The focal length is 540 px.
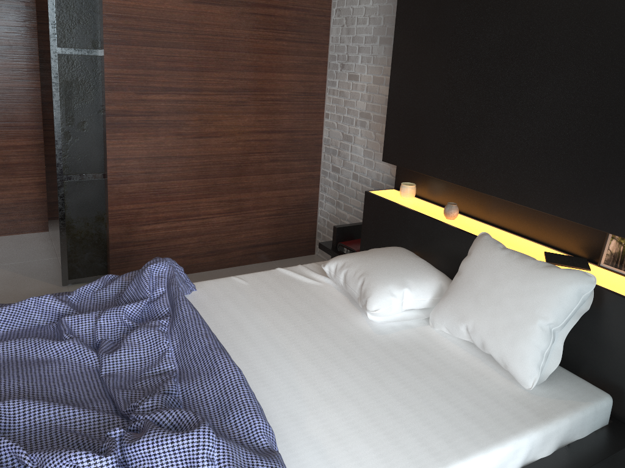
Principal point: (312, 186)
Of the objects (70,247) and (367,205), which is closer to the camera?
(367,205)

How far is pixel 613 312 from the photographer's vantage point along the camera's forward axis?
1.87 m

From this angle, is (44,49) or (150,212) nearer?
(150,212)

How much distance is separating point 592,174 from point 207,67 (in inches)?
91.1

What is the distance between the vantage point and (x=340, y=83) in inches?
147

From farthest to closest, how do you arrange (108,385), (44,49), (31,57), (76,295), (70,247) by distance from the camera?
(44,49)
(31,57)
(70,247)
(76,295)
(108,385)

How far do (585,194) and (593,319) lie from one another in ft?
1.51

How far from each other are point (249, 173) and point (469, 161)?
5.49 ft

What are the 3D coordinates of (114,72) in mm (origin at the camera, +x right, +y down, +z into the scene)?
(-1149, -661, 3127)

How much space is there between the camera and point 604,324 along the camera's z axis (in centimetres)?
190

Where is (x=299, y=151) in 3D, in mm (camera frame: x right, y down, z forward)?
(-95, -250, 3893)

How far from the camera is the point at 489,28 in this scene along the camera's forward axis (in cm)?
238

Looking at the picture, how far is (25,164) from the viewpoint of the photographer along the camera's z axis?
4.11 meters

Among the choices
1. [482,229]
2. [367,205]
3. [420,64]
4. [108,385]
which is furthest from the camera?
[367,205]

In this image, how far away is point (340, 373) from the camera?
187 cm

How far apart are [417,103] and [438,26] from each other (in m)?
0.40

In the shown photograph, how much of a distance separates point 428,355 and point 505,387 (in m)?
0.29

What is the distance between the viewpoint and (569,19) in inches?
80.8

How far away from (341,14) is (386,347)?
2.40m

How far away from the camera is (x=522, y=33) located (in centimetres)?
224

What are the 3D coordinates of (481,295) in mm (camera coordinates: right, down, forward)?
(638, 415, 2032)

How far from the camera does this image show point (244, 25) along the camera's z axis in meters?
3.46

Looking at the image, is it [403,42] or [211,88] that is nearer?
[403,42]
